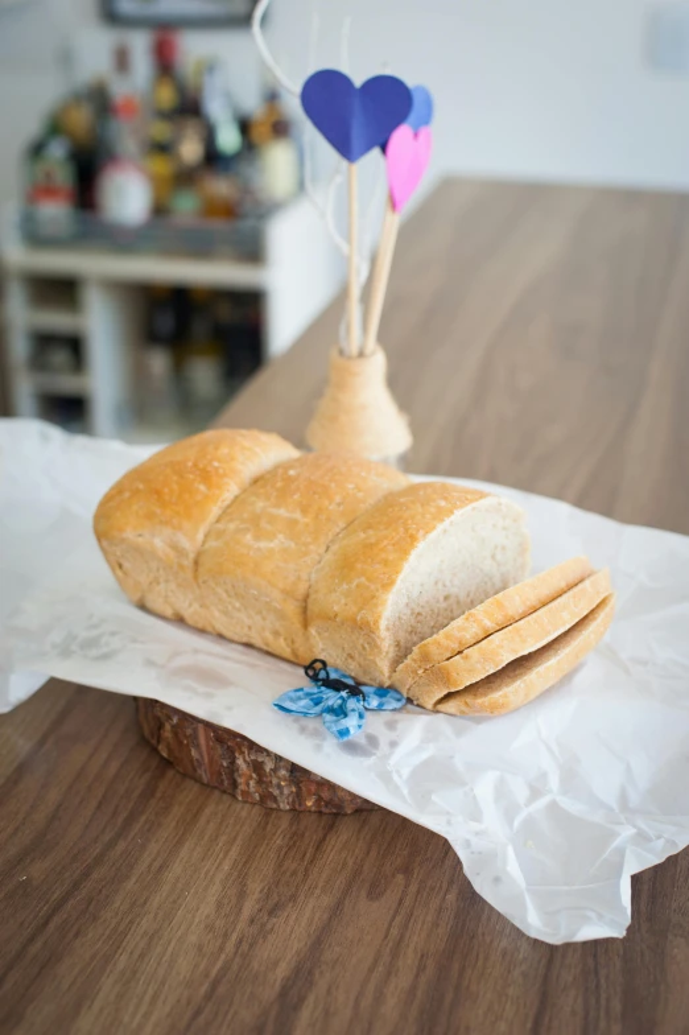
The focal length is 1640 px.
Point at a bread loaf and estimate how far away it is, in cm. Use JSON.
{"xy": [304, 549], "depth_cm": 85.9}
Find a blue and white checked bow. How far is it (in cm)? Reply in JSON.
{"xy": [337, 700], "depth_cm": 81.3}
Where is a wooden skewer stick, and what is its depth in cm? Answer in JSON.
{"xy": [353, 266], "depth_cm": 95.5}
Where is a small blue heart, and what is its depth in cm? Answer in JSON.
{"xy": [355, 110], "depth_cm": 90.6}
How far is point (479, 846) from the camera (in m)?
0.769
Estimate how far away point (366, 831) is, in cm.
80.8
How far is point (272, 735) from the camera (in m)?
0.808
